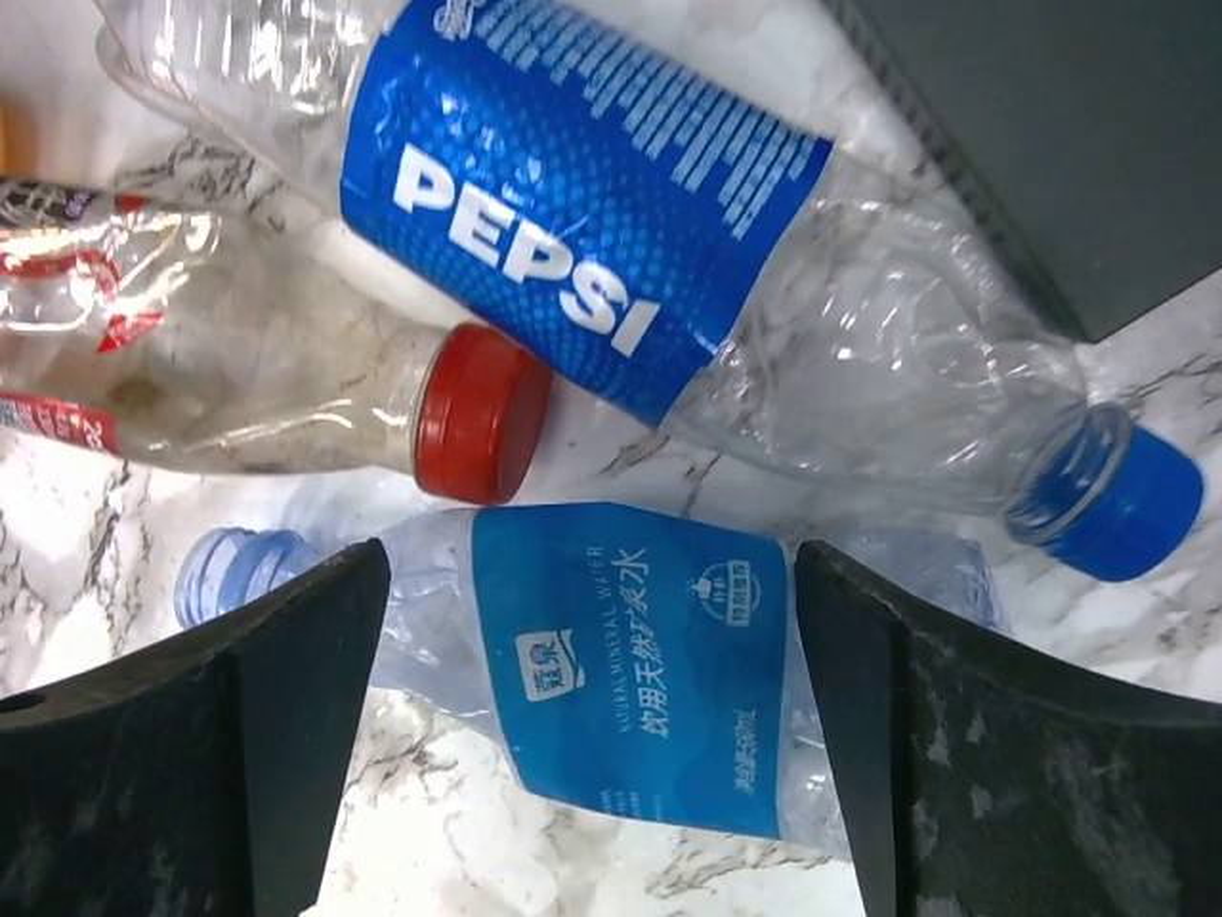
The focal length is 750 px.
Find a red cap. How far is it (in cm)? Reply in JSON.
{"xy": [485, 392], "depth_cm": 15.4}
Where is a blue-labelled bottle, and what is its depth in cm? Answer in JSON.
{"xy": [821, 362], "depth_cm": 15.3}
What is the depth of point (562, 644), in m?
0.160
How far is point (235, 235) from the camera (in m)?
0.167
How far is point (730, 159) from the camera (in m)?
0.133
